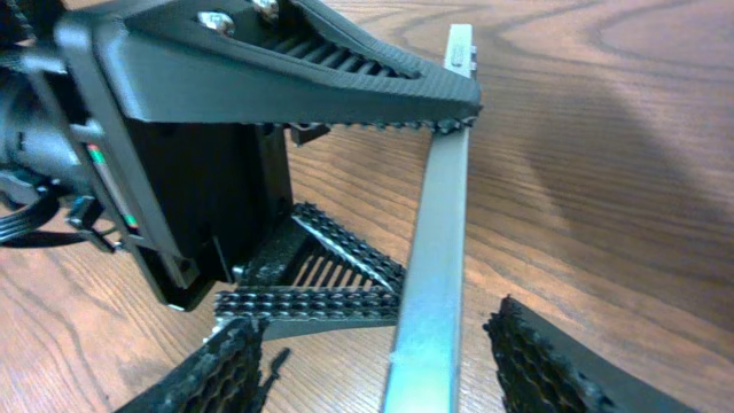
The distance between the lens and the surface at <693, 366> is 20.5 centimetres.
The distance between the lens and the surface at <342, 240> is 16.1 centimetres.
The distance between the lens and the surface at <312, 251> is 16.5 centimetres.
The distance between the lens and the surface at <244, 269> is 15.0 centimetres.
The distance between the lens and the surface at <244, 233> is 15.2 centimetres.
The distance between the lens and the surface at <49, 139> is 11.4 centimetres.
